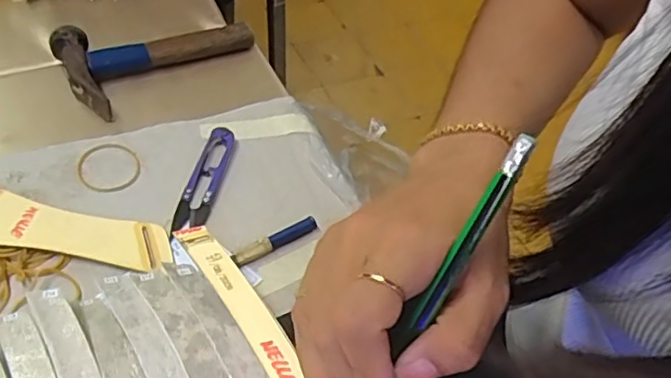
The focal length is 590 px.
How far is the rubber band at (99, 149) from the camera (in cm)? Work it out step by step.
Edge pixels: (76, 168), (141, 168)
True size ≈ 4.6 cm
Size in the image = 141 − 76 = 65 px
Depth = focal length × true size / size in the image = 590 × 4.6 / 65 = 41.8 cm
